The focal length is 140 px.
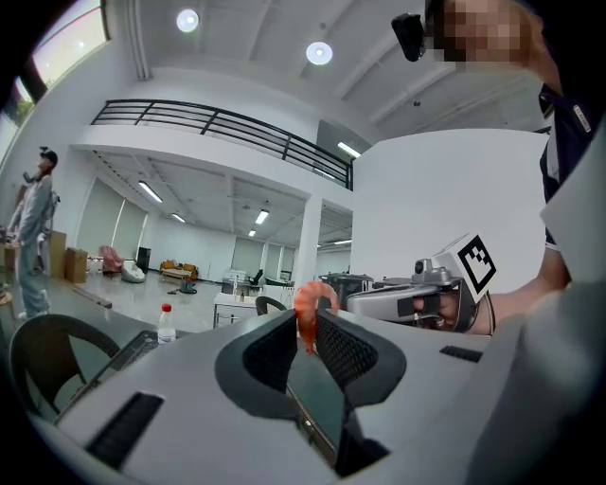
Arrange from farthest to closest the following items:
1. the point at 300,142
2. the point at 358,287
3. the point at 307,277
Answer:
1. the point at 300,142
2. the point at 307,277
3. the point at 358,287

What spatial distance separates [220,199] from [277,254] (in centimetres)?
357.3

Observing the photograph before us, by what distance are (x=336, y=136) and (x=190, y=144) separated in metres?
3.749

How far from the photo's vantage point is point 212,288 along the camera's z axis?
4804 millimetres

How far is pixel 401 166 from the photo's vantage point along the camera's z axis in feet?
6.292

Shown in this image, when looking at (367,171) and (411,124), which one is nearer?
(367,171)

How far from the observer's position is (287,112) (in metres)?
2.629

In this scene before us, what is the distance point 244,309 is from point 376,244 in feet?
7.215

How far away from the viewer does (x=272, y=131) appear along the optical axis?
2.346 m

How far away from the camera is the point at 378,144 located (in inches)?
93.41

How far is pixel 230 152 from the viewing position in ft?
5.834

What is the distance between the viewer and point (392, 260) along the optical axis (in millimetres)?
1856

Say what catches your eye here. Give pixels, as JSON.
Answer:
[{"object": "shrimp", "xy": [308, 312]}]

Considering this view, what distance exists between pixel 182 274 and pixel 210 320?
3.378 metres

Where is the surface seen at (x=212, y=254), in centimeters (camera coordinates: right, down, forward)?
(-399.2, 55.7, 560.1)

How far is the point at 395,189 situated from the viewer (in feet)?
6.497

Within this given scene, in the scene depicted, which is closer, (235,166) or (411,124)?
(235,166)

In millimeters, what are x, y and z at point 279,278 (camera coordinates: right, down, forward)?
(-1096, 1662, 6187)
